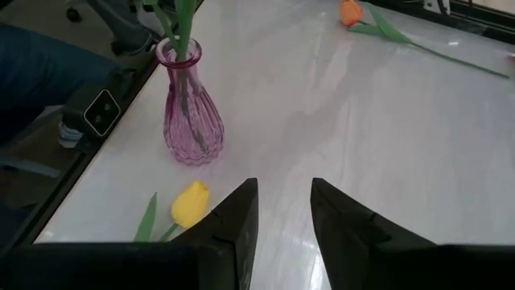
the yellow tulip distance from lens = 26.4 centimetres
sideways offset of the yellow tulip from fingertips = 8.2 centimetres left
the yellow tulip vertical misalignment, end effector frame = 9.2 centimetres down
